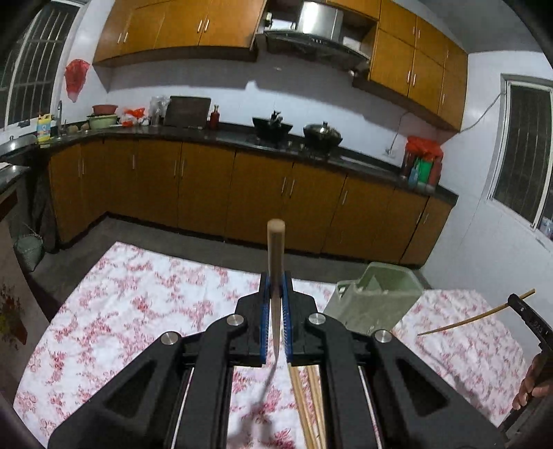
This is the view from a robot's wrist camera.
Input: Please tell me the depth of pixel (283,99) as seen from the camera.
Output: 5.4 feet.
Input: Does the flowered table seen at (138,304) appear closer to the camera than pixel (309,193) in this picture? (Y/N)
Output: Y.
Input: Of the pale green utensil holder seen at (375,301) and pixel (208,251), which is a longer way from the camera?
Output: Pixel (208,251).
